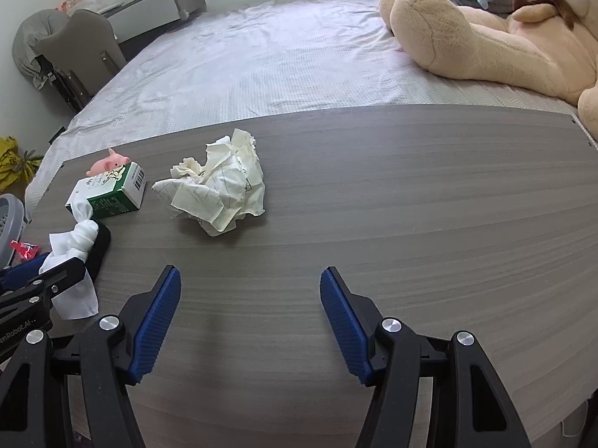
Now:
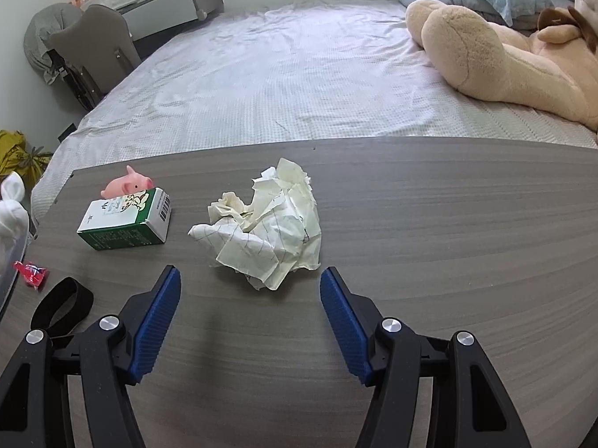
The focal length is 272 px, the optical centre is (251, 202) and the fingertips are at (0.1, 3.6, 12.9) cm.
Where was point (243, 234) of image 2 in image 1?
[194, 184]
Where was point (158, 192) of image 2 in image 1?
[133, 165]
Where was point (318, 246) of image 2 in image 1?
[261, 195]
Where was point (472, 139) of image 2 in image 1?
[425, 106]
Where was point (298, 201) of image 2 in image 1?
[243, 159]
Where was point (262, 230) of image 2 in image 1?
[211, 182]
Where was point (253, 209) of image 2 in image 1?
[206, 168]
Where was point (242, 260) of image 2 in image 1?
[192, 204]
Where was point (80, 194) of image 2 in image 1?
[69, 181]
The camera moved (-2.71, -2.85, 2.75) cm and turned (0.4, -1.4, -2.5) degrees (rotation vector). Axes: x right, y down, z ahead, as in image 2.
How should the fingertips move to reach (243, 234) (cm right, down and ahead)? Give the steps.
Same point in image 1: (194, 184)
Lens distortion: small
With the camera's turn undone = (194, 184) rotated by (-0.4, 1.4, 2.5) degrees = (202, 184)
Parallax in y = 184 - 234 = -50 px
Pixels from centre = 184 - 202 = -18 px
Depth = (focal length · move down - pixels from centre · move ahead) / parallax = (272 · (-2.85) - (-18) · 2.75) / (-50) = (-775.2 - (-49.5)) / (-50) = -725.7 / (-50) = 14.5 cm
Right of the camera = (x - centre x) · depth / focal length = (243 - 251) · 14.5 / 272 = -0.4 cm
Down from the camera = (y - centre y) · depth / focal length = (234 - 202) · 14.5 / 272 = 1.7 cm
From the fingertips = (right, down, depth) - fingertips = (-0.4, 1.7, 14.5) - (0.1, 3.6, 12.9) = (-0.5, -1.9, 1.6) cm
Would the fingertips close on that exact spot? no
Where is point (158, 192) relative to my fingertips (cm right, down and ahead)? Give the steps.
Same point in image 1: (133, 165)
Lens distortion: too large to triangulate
Depth by eye ≈ 20.5 cm
Right of the camera ≈ -7.3 cm
Down from the camera ≈ -0.8 cm
From the fingertips = (right, down, depth) - fingertips = (-7.3, -0.8, 20.5) - (0.1, 3.6, 12.9) = (-7.4, -4.4, 7.6) cm
Would the fingertips close on that exact spot? no
